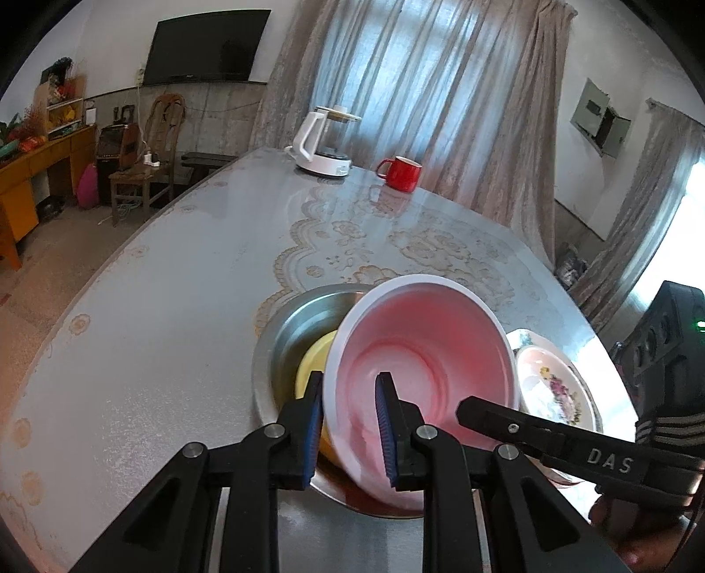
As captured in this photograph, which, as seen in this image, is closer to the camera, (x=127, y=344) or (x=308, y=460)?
(x=308, y=460)

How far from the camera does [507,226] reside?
5.314 ft

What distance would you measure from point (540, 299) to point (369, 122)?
1.59 m

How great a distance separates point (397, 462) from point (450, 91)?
6.611 ft

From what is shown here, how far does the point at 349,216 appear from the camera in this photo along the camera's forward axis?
46.0 centimetres

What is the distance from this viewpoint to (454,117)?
1.40 metres

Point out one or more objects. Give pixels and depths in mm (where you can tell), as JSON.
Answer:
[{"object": "red mug", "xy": [401, 173], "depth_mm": 667}, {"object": "white kettle", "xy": [324, 146]}, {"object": "chair", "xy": [146, 163], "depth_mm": 1374}, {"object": "small flowered plate", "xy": [555, 392], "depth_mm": 254}, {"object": "yellow bowl", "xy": [315, 362]}, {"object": "steel basin", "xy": [291, 322], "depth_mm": 176}]

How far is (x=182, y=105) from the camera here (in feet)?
4.24

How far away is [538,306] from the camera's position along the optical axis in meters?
0.47

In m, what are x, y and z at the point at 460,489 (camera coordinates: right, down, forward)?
(0.028, 0.046, 0.052)

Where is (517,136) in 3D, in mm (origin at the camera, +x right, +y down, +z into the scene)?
(1157, -1184, 1336)

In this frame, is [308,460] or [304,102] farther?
[304,102]

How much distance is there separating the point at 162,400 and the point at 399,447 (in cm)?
16.9

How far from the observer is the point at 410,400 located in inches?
6.33

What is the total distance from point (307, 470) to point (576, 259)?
3001mm

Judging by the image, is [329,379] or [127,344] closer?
[329,379]

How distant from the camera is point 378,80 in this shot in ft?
4.21

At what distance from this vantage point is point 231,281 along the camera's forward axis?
25.7cm
